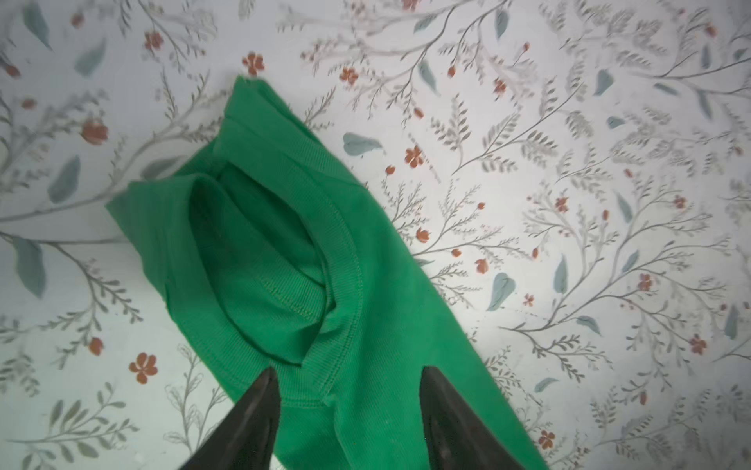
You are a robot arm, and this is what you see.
Is the green fabric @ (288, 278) to your left, gripper-wise?
[A] Yes [B] No
-> A
What is the depth gap between the gripper fingertips and the green fabric, along the approach direction only?
[A] 1.5 inches [B] 3.4 inches [C] 2.3 inches
-> B
